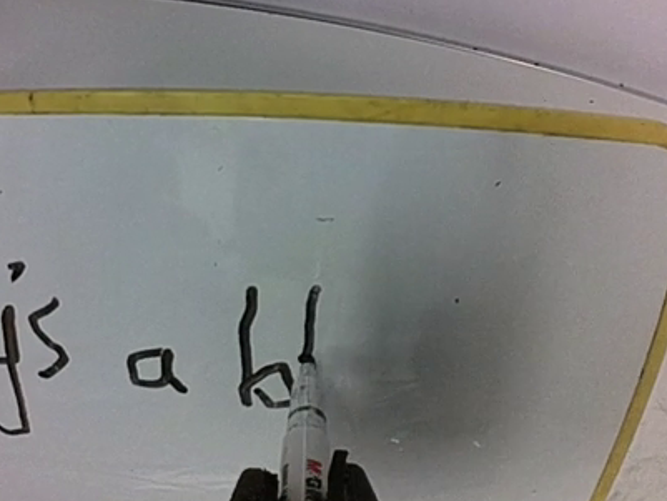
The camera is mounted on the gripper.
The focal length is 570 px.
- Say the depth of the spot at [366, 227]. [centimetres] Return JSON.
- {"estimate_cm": 13.4}
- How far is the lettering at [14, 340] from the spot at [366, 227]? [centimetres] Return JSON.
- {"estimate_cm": 10.7}
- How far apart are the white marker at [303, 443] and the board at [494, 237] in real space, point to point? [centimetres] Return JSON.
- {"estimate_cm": 6.7}
